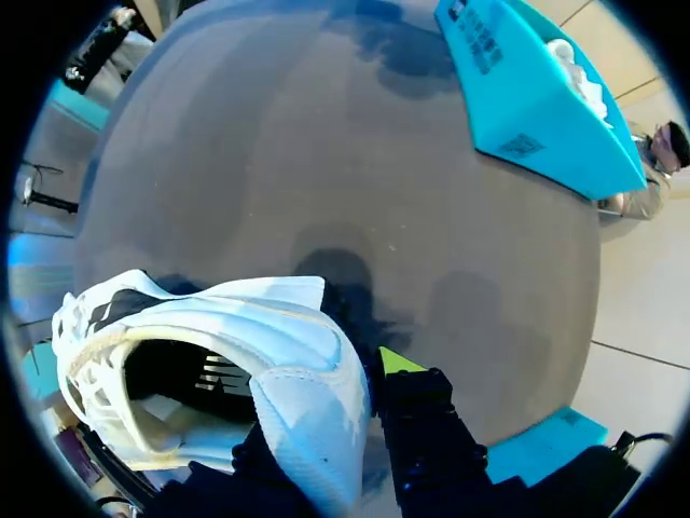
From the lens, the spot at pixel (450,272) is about 20.5 cm away.
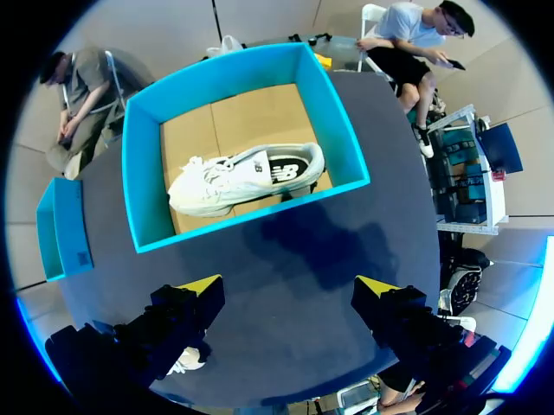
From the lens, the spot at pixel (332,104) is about 25.2 cm away.
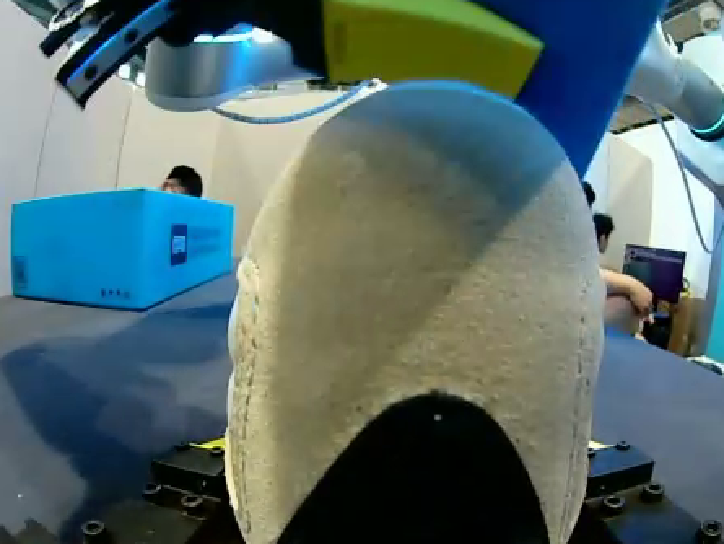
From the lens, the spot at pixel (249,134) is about 242.2 cm away.
